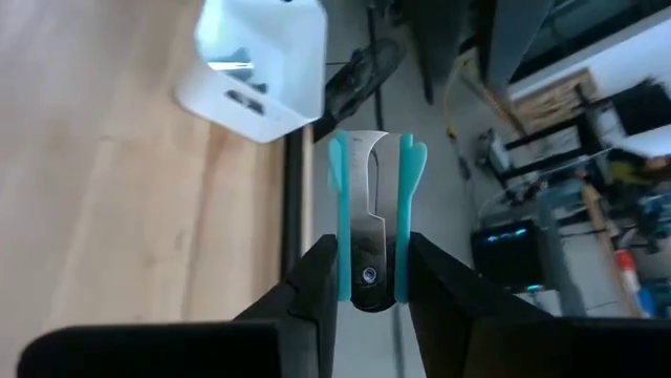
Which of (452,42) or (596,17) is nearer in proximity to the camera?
(452,42)

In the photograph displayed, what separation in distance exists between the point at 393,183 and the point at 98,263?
0.866 ft

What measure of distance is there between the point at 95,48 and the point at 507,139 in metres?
4.54

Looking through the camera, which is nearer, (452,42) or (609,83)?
(452,42)

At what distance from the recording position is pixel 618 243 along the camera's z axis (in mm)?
2539

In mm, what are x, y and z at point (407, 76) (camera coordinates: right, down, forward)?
(562, -967, 2884)

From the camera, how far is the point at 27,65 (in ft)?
0.87

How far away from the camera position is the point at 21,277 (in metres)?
0.23

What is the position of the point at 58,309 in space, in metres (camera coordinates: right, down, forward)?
(-0.200, 0.084, 0.236)

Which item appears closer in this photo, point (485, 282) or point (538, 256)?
point (485, 282)

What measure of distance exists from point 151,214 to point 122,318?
8.7 centimetres

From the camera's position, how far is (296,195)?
0.41 m

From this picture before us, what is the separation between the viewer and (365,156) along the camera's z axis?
10.8 cm

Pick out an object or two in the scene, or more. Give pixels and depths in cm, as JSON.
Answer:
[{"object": "white bin", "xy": [256, 74], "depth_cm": 43.7}, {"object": "teal staple remover", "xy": [369, 200], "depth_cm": 10.5}]

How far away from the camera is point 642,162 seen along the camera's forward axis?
9.324ft

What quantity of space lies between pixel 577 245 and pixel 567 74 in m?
2.44

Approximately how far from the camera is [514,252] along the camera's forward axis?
8.180 ft

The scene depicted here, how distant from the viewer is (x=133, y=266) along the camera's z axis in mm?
276
